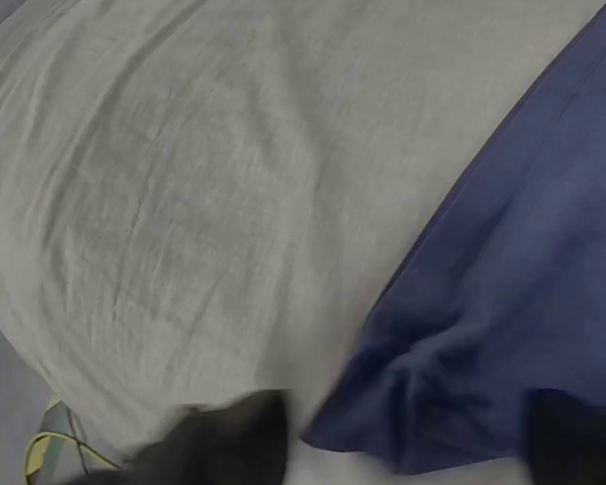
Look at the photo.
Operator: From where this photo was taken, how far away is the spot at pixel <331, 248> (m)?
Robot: Approx. 0.154m
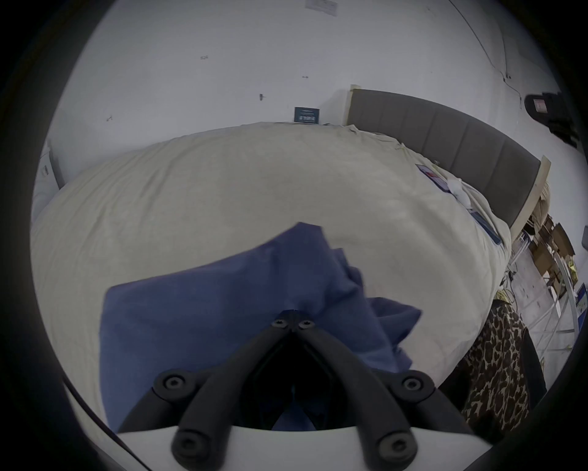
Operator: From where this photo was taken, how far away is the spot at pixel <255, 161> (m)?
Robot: Approx. 0.373m
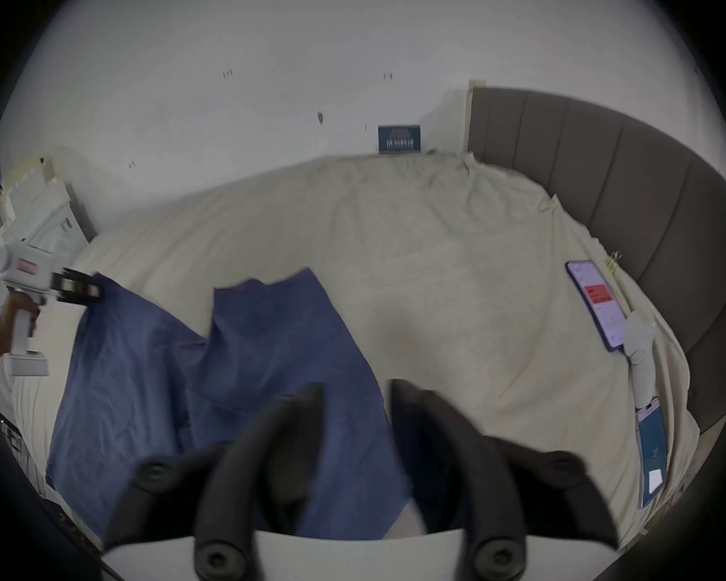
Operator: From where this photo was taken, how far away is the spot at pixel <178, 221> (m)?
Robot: Approx. 0.547m
